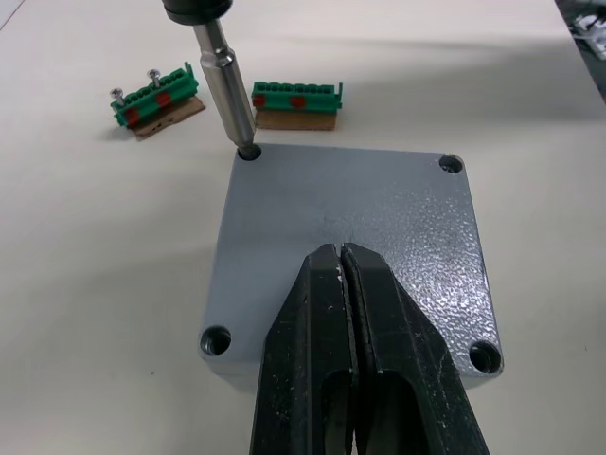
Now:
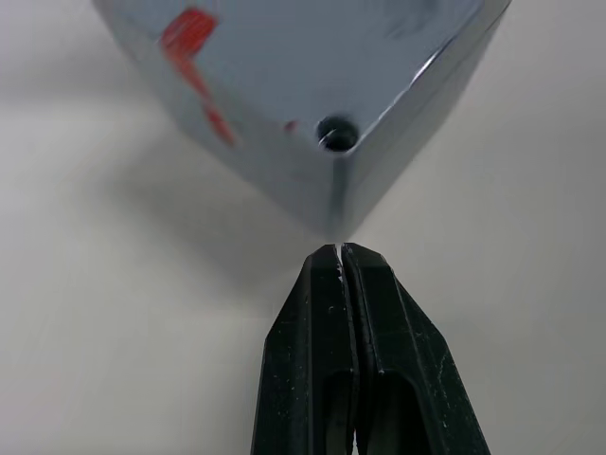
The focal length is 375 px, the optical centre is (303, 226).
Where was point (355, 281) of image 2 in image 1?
on the gripper
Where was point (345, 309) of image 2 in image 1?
on the gripper
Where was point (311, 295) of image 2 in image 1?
on the gripper
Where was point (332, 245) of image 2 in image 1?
on the gripper
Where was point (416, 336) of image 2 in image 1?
on the gripper
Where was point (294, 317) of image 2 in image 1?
on the gripper
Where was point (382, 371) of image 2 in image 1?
on the gripper
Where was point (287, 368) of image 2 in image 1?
on the gripper
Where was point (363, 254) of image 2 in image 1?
on the gripper
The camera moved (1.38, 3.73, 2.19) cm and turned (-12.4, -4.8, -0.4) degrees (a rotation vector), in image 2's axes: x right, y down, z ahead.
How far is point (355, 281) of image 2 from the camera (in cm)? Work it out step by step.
In image 1: it moves with the camera, so can't triangulate
Depth ≈ 7.2 cm
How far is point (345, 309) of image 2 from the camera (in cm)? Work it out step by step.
In image 1: it moves with the camera, so can't triangulate
Depth ≈ 6.7 cm
